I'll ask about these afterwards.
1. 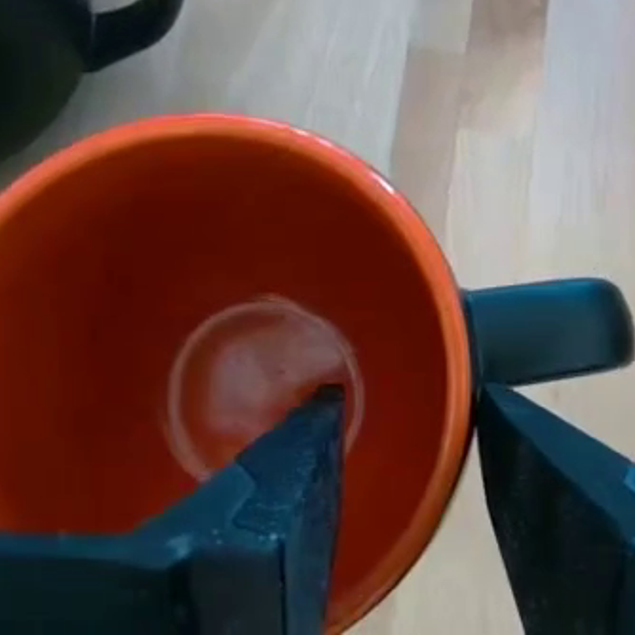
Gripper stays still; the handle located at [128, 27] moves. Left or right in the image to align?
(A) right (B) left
(A) right
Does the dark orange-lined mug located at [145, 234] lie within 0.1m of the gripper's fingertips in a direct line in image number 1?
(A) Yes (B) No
(A) Yes
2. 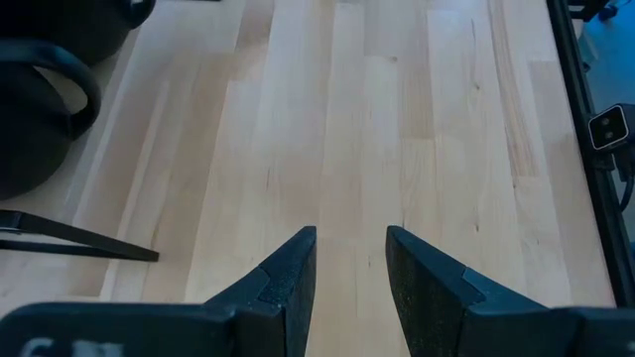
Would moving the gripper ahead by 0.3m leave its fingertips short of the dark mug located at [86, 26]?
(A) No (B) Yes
(A) No
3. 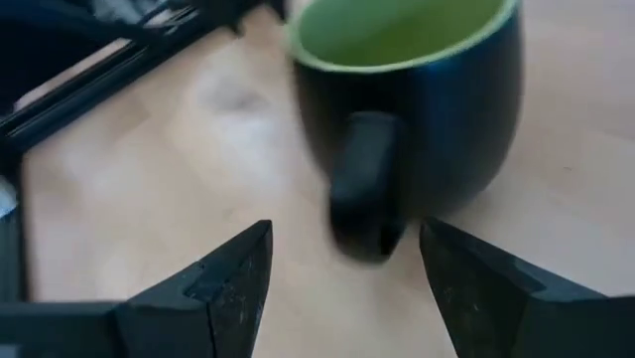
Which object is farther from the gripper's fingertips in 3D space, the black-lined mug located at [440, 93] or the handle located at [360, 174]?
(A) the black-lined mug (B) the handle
(A) the black-lined mug
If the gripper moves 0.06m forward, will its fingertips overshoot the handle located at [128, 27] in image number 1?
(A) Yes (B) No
(B) No
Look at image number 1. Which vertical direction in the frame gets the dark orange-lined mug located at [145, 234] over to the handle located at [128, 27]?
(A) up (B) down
(A) up
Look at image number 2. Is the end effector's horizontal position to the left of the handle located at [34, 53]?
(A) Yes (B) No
(B) No
